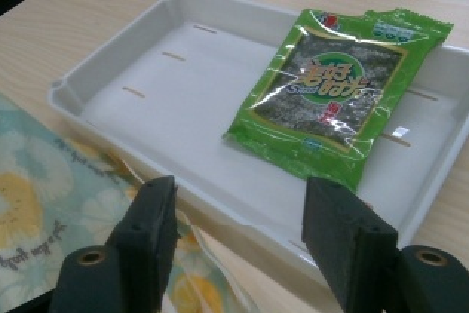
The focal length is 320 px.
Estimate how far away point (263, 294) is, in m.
0.207
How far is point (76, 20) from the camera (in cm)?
44.8
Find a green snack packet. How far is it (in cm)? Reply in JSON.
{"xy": [318, 106], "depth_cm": 24.7}
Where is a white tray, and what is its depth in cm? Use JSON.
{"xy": [150, 97], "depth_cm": 32.6}
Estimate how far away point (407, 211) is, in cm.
21.5
